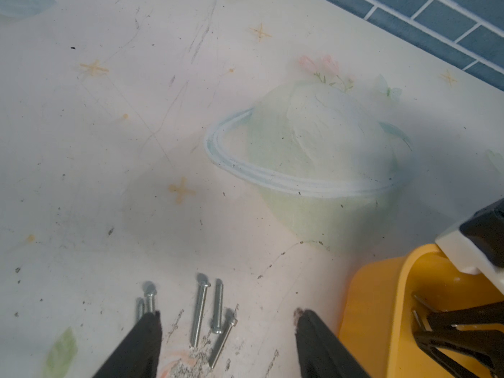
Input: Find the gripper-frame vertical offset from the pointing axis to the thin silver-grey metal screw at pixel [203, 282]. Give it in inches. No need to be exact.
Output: In the tool frame, the vertical correction needed to align with the thin silver-grey metal screw at pixel [203, 282] is 3 inches down.
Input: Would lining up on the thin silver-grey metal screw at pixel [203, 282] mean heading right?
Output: no
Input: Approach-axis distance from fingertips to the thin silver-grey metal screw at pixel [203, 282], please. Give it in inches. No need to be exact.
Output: Depth-wise, along the approach, the thin silver-grey metal screw at pixel [203, 282] lies in front of the fingers by 3 inches.
